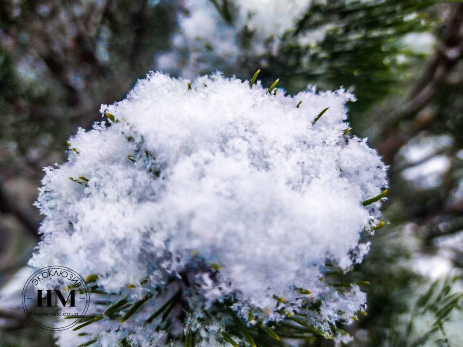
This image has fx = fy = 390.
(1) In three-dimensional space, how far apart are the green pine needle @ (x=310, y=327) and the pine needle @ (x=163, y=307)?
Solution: 1.7 in.
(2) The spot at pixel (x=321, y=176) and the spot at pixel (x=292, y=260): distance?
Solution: 1.0 in.
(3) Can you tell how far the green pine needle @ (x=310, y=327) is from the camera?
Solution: 4.4 in.
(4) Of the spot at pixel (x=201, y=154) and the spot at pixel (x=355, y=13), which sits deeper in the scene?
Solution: The spot at pixel (x=355, y=13).
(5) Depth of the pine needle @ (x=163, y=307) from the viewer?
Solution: 4.6 in.
